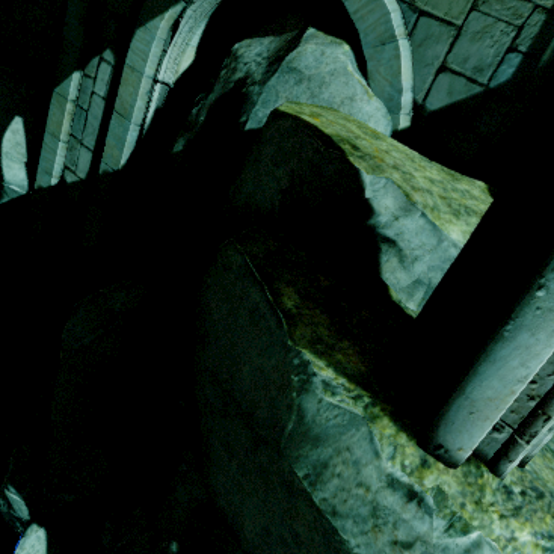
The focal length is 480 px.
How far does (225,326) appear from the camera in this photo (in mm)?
2969

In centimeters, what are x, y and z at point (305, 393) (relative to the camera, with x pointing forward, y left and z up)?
(229, -14, -52)

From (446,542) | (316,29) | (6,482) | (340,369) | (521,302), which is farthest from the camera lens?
(6,482)

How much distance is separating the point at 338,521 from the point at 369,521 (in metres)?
0.14

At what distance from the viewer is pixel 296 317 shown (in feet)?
8.51

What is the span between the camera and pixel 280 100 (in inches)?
194

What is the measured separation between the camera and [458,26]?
4.16 meters

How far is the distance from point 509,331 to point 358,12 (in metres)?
4.04

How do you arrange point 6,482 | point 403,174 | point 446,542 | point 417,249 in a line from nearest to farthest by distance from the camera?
point 446,542 → point 417,249 → point 403,174 → point 6,482

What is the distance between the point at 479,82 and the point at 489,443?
3.48m

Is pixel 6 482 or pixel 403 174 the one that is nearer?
pixel 403 174

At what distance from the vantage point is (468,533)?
1825mm

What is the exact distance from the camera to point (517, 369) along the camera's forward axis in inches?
66.6

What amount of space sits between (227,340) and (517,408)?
1624mm

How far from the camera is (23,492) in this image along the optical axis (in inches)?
298

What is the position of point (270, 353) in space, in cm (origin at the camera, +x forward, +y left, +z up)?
(255, 2, -38)

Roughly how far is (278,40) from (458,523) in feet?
16.5

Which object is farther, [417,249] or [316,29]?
[316,29]

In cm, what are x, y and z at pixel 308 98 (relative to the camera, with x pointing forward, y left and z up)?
(481, -34, 185)

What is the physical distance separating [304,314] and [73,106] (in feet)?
20.6

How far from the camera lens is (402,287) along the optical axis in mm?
3210

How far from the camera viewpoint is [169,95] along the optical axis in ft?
21.3
